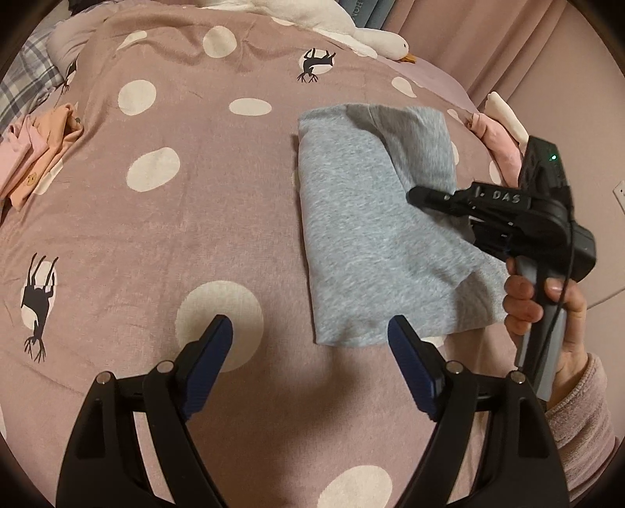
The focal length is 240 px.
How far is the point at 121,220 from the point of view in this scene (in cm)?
17.1

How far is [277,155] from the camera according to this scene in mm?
269

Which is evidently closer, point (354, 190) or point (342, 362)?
point (342, 362)

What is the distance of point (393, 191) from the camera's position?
8.45 inches

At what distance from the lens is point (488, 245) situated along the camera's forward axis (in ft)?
0.62

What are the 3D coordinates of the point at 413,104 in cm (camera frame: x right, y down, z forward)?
(21.1, -31.8, 40.1)

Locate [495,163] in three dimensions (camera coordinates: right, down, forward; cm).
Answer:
(47.5, -23.9, 46.0)

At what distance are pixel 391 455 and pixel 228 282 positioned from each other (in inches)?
7.57

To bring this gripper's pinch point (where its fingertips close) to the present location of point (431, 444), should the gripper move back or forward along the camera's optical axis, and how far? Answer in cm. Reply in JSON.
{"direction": "back", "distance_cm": 8.8}

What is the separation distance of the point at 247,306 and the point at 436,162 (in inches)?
8.40

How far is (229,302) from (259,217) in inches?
3.37

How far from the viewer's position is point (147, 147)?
0.722 ft

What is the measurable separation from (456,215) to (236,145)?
0.823 feet

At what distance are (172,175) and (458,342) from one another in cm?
35.3

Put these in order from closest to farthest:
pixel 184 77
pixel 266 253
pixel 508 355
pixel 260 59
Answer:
pixel 266 253 < pixel 508 355 < pixel 184 77 < pixel 260 59

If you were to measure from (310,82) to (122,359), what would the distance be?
18.72 inches

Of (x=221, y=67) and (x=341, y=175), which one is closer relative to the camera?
(x=341, y=175)

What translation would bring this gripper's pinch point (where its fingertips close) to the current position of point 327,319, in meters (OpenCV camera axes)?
(0.011, 0.012, 0.044)

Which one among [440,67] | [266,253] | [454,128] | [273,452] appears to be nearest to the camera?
[273,452]

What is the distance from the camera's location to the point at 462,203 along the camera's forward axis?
0.17 meters

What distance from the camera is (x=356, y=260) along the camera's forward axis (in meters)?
0.18

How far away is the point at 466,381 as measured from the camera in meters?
0.06

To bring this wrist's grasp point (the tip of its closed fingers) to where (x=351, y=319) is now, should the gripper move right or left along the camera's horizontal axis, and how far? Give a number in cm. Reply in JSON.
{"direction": "right", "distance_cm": 2.9}

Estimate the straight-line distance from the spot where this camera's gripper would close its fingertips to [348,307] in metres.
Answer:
0.05

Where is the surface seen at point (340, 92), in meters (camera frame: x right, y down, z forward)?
(0.050, -0.299, 0.365)

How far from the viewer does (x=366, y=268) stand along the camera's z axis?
0.18 m
